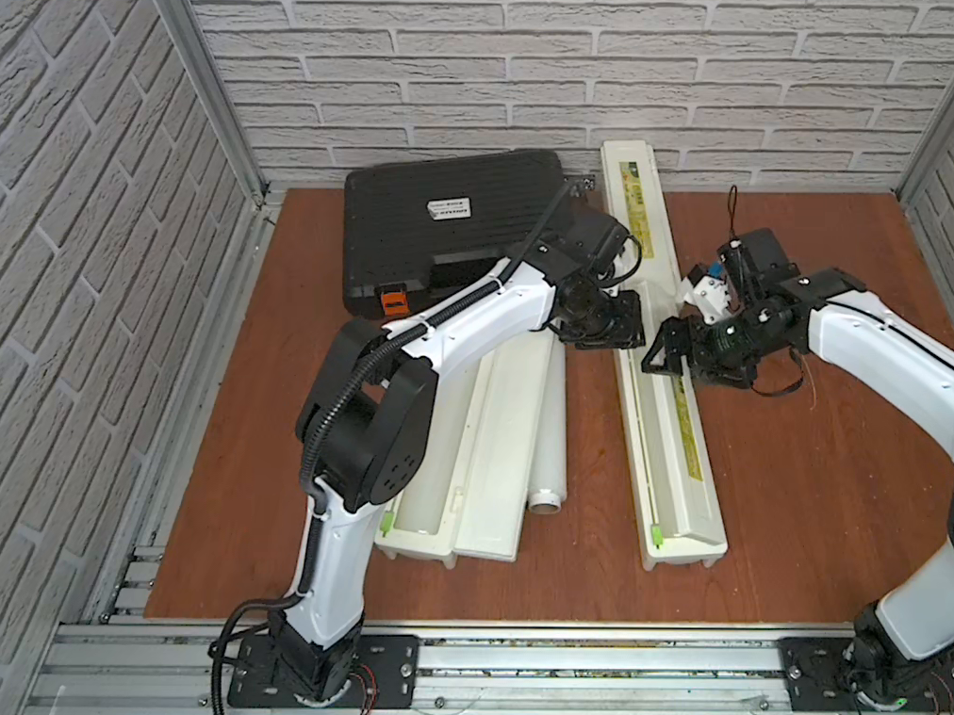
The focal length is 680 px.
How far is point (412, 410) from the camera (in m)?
0.51
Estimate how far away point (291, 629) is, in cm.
64.3
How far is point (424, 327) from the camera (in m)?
0.55
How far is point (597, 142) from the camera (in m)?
1.19
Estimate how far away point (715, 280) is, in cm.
84.1
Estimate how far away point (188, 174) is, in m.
1.05
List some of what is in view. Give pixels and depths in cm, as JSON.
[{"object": "white plastic wrap roll", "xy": [550, 484], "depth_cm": 84.8}, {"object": "aluminium base rail", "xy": [491, 693], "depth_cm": 74.4}]
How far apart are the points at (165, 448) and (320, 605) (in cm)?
50.0
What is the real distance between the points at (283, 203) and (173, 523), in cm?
55.8
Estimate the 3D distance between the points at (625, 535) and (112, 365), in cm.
68.6
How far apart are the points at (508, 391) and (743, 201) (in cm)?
59.0
